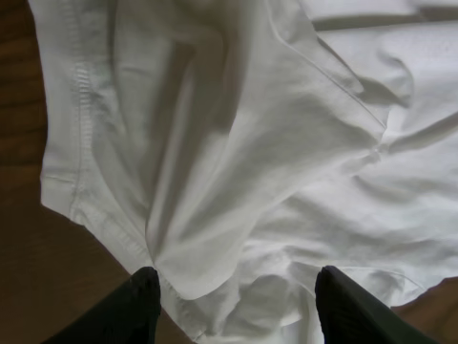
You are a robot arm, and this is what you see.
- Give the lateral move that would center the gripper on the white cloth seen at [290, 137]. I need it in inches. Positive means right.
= +1
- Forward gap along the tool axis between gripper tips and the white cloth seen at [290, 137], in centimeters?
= 9
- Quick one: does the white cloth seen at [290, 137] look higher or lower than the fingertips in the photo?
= higher
